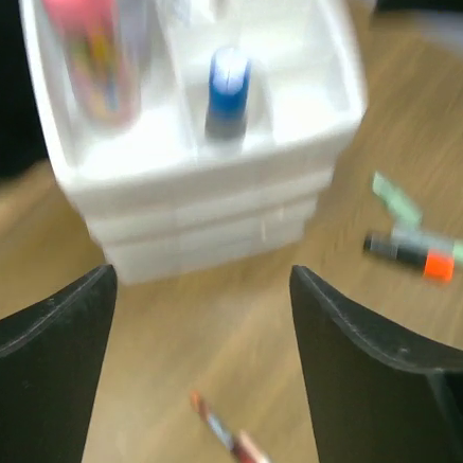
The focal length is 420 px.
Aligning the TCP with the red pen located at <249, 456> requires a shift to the right.
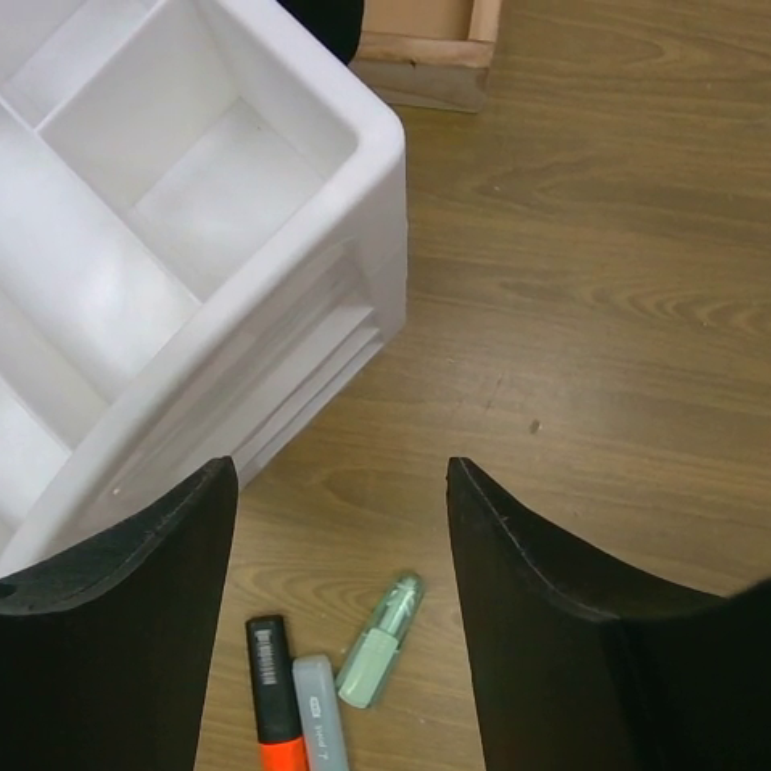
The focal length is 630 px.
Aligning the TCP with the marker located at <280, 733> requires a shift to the left.
